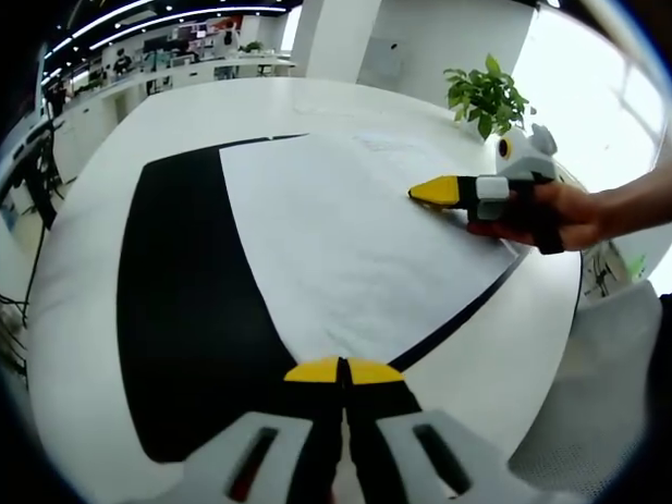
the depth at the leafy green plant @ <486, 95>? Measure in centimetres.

Approximately 56.2 cm

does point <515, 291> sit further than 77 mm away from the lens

Yes

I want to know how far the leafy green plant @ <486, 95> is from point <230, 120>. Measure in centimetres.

Approximately 85.3 cm

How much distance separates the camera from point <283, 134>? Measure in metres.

Approximately 0.308 m

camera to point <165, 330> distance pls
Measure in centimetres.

Approximately 10.8 cm

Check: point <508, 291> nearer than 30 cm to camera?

Yes

